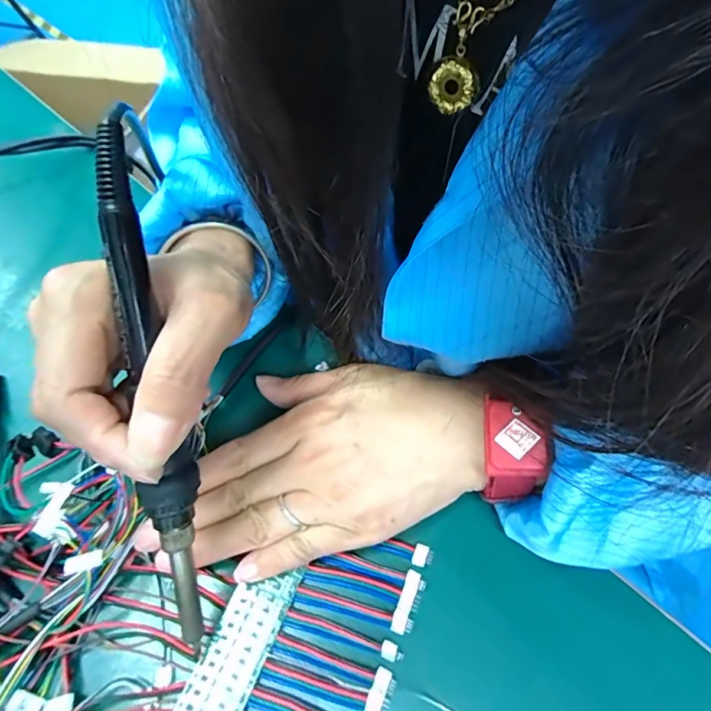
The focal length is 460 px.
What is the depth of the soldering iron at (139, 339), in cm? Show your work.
Edges: (121, 102), (191, 647)
Actual size across the line of sight ~ 20.7 cm
Apparent size = sqrt((191 - 121)**2 + (647 - 102)**2) = 549 px
Depth = focal length * actual size / apparent size = 460 * 20.7 / 549 = 17.3 cm
